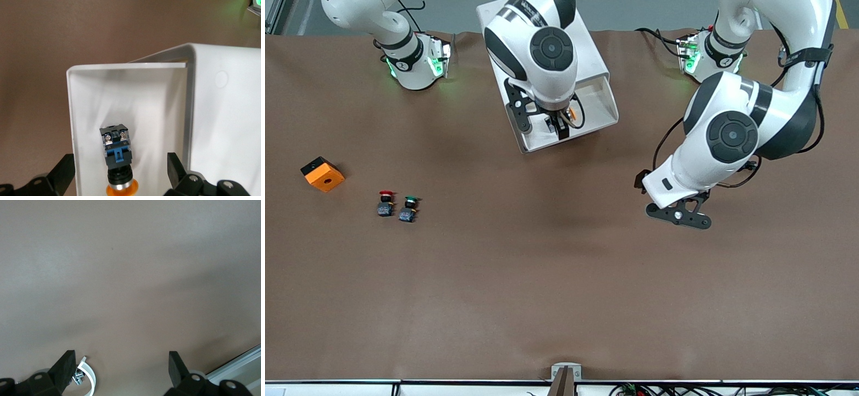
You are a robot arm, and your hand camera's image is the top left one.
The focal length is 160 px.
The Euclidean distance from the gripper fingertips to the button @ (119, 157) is 0.007 m.
